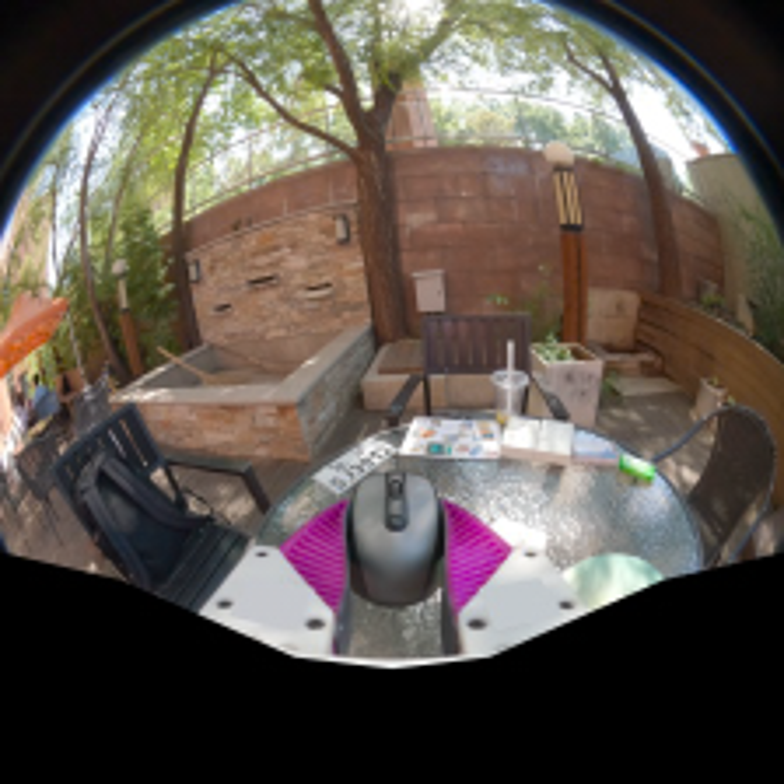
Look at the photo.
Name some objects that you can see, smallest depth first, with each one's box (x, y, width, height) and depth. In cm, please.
pale green round object: [564, 553, 98, 56], 27.9 cm
bright green object: [620, 455, 34, 28], 44.4 cm
open book: [500, 416, 74, 50], 59.1 cm
clear plastic cup: [490, 371, 38, 56], 65.1 cm
colorful magazine: [399, 416, 101, 42], 69.5 cm
black patio chair: [385, 315, 185, 112], 131.9 cm
white planter box: [528, 343, 74, 84], 166.3 cm
wooden lamp post: [542, 140, 46, 203], 179.9 cm

